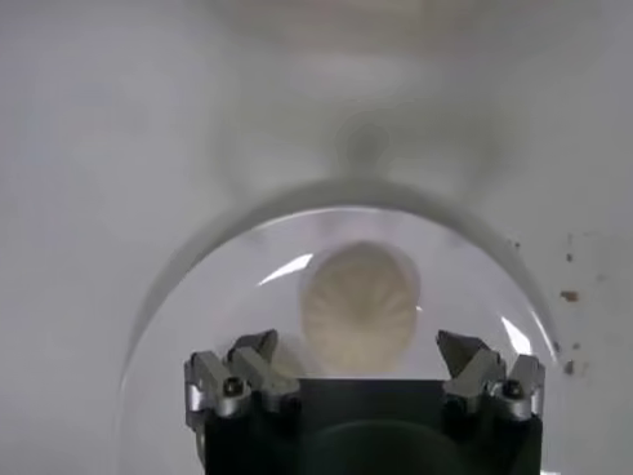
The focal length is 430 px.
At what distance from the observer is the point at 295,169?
0.32 m

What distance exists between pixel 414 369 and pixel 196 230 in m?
0.19

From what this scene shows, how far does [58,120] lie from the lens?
12.38 inches

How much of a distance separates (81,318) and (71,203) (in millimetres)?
81

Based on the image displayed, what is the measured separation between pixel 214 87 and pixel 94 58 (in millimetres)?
88

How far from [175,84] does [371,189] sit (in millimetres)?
162

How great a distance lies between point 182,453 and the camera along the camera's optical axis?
0.30m

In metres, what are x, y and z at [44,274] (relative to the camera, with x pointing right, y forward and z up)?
(-0.191, 0.308, -0.026)

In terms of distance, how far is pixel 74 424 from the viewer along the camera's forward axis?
0.30m

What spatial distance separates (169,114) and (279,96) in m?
0.08

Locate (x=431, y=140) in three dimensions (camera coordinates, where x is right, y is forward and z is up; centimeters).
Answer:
(8.8, 32.2, 7.4)

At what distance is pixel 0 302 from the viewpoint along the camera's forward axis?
30.7 cm

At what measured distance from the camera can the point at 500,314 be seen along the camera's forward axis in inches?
11.90

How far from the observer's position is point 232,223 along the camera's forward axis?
0.31 metres

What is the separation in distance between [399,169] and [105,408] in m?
0.27

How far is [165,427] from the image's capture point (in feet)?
0.97

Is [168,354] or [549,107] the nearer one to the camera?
[168,354]

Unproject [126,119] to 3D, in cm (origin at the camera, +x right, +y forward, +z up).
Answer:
(-13.6, 31.5, 8.5)

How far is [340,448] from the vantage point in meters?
0.13
